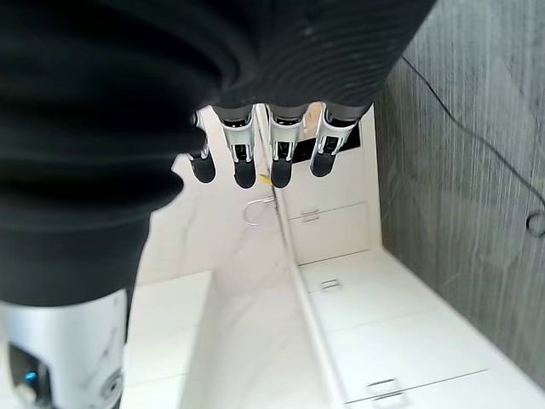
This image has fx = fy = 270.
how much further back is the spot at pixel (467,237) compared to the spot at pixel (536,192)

Around 349 mm

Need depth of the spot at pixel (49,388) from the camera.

Around 81 mm

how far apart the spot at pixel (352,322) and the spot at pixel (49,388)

Around 1431 mm

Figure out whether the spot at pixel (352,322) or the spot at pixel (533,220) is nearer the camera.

The spot at pixel (533,220)

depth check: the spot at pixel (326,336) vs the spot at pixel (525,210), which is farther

The spot at pixel (326,336)

